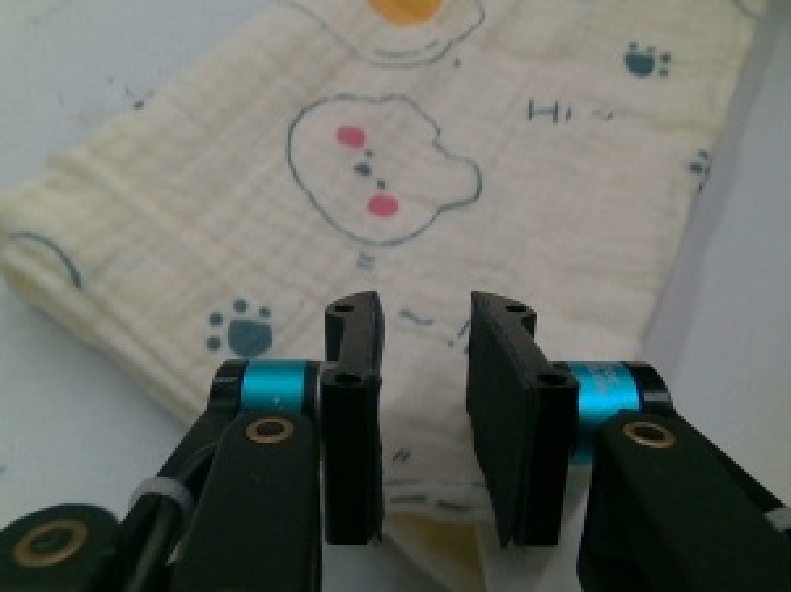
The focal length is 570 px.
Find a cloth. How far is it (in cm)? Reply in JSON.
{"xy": [420, 150], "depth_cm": 16.8}
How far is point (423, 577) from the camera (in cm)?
11.0
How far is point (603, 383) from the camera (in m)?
0.082
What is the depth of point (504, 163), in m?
0.169
